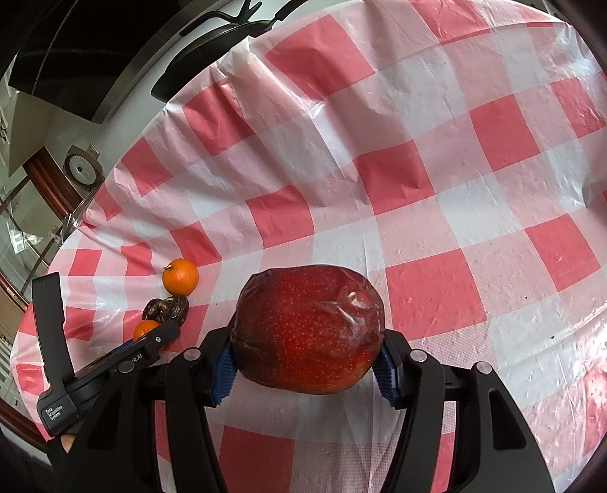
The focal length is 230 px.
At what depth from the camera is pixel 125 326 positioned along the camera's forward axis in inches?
9.53

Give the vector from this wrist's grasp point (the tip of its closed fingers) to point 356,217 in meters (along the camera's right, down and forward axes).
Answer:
(0.044, -0.067, 0.072)

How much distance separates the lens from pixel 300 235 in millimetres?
222

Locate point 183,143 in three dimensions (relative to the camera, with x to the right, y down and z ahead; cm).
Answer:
(-10.7, -9.6, 17.1)

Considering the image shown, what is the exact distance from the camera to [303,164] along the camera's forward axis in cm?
18.0

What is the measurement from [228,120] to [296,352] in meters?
0.170

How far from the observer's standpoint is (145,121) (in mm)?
670

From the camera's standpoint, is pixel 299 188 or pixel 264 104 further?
pixel 299 188

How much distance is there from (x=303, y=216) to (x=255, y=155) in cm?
7.4

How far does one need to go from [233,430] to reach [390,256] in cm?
16.5

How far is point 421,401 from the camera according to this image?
0.172ft

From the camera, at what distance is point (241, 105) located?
14.5cm

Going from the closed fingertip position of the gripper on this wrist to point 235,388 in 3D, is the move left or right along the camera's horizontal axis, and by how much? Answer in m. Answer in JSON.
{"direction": "left", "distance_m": 0.051}

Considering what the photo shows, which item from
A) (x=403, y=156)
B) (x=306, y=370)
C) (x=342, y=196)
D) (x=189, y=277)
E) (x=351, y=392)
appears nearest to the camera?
(x=306, y=370)

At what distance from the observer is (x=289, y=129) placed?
0.156 metres

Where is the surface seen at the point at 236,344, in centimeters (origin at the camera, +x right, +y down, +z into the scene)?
(-2.6, 3.6, 8.4)

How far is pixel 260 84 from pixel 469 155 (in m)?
0.168

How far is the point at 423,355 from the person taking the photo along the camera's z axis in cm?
7.3

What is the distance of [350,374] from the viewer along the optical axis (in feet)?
0.249

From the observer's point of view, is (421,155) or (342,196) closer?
(421,155)

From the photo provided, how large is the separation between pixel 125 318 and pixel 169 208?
174 mm

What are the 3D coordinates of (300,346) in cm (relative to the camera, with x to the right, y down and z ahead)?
(-0.1, 3.1, 7.3)

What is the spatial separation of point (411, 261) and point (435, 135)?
0.099m

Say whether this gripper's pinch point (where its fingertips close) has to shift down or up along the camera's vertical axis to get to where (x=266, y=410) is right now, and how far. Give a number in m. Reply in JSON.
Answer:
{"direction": "down", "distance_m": 0.064}

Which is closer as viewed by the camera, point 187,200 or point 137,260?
point 187,200

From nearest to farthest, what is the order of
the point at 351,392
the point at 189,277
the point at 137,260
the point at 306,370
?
1. the point at 306,370
2. the point at 351,392
3. the point at 189,277
4. the point at 137,260

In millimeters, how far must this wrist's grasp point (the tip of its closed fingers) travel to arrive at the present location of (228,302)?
108
